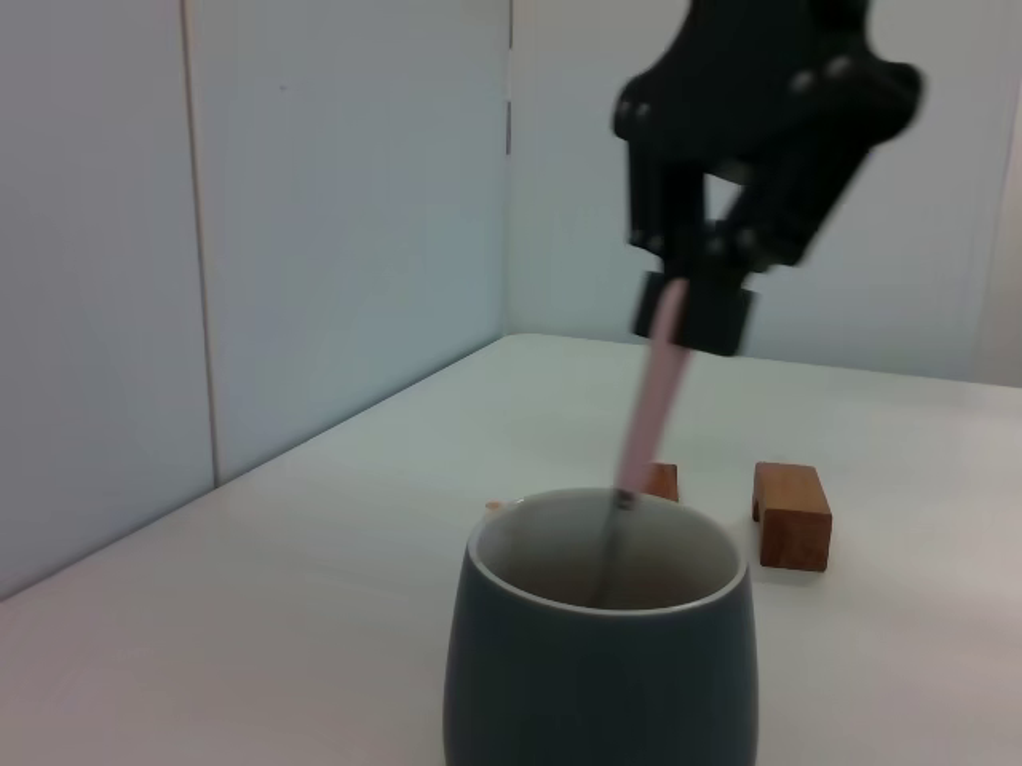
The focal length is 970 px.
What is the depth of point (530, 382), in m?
0.732
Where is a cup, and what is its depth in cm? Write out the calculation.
Pixel: (559, 682)
Opposite edges: (452, 627), (752, 627)
Apparent span = 752 - 452 = 300 px
Physical span ≈ 8.0 cm
Depth = focal length × physical span / apparent span = 970 × 8.0 / 300 = 25.9 cm
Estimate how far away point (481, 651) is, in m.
0.255
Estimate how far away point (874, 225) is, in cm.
75.1
